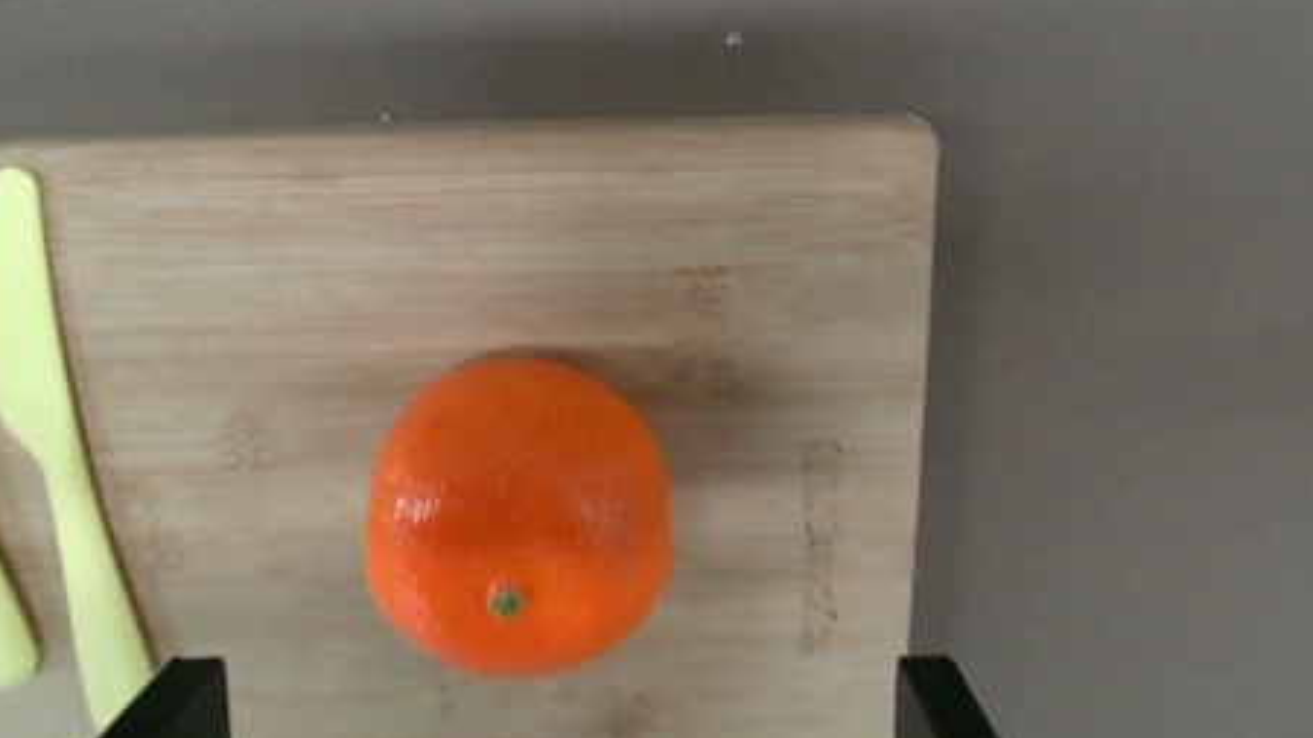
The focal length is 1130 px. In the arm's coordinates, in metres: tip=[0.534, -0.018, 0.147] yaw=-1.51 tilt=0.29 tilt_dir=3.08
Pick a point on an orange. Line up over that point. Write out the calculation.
Orange: pixel (520, 497)
Going straight down, the gripper lands at: (613, 307)
Offset right in the picture ≈ -0.018 m
Offset up in the picture ≈ -0.021 m
Picture right, in the arm's axes = (cos(yaw), sin(yaw)) = (cos(-1.51), sin(-1.51)) = (0.061, -0.998)
Picture up, in the arm's axes = (-sin(yaw), cos(yaw)) = (0.998, 0.061)
Move = offset right * picture right + offset up * picture up = -0.018 * (0.061, -0.998) + (-0.021) * (0.998, 0.061) = (-0.022, 0.017) m
Goal = tip + move = (0.534, -0.018) + (-0.022, 0.017) = (0.512, -0.001) m
Distance to move = sqrt((-0.022)^2 + 0.017^2) = 0.028 m
Lined up before the move (within 0.02 m)? 0.028 >= 0.02, so no
